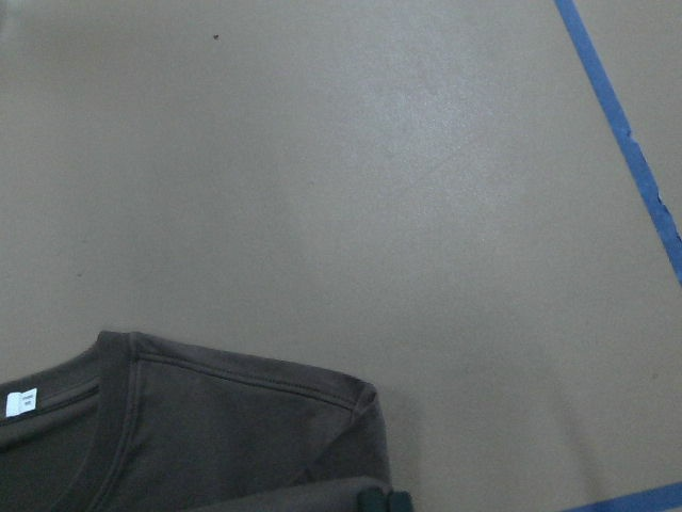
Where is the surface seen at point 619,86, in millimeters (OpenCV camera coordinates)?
(159, -96, 281)

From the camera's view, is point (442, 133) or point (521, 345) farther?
point (442, 133)

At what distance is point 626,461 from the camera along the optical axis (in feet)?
0.76

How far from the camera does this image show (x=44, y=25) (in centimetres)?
35.3

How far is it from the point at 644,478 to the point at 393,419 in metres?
0.12

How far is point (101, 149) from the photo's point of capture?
319mm

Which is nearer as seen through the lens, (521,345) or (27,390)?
(521,345)

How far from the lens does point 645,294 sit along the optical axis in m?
0.25

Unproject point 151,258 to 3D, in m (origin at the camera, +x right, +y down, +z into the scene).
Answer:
(-0.113, 0.003, 0.293)

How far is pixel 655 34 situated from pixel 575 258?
14.6cm

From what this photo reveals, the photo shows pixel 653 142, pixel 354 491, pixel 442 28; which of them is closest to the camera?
pixel 354 491

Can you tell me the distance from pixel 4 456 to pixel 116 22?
0.28 m

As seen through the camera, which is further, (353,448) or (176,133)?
(176,133)

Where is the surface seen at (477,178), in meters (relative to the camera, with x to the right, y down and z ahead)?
(0.077, -0.043, 0.279)

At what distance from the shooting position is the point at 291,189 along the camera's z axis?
293 mm

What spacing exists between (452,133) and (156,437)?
0.24 m

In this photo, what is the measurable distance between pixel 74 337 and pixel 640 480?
1.004ft

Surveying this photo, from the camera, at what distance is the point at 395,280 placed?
270mm

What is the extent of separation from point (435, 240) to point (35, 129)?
10.81 inches

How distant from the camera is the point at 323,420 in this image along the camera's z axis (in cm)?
25.3

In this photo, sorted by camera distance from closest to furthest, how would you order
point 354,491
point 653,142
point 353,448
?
point 354,491 → point 353,448 → point 653,142

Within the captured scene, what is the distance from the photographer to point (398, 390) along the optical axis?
255 mm

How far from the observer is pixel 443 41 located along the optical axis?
30.6 centimetres
